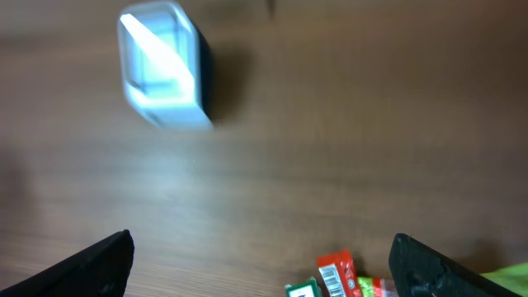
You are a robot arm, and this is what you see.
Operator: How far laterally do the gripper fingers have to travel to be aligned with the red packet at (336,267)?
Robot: 7.4 centimeters to the right to line up with the red packet at (336,267).
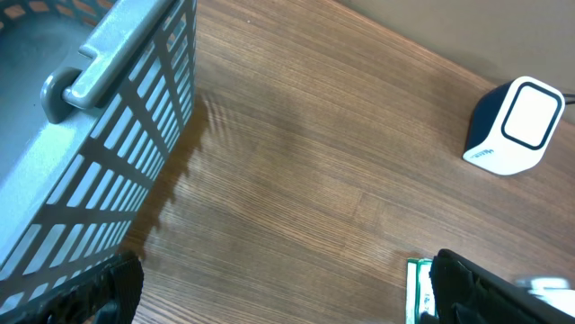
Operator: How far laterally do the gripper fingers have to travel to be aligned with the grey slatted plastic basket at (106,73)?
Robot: 6.7 centimeters to the left to line up with the grey slatted plastic basket at (106,73).
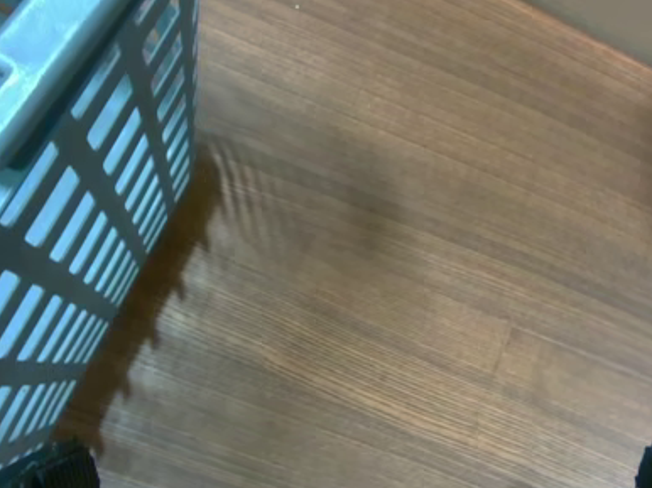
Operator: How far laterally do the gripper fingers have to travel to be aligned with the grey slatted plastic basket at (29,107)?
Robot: 6.6 centimeters to the left to line up with the grey slatted plastic basket at (29,107).
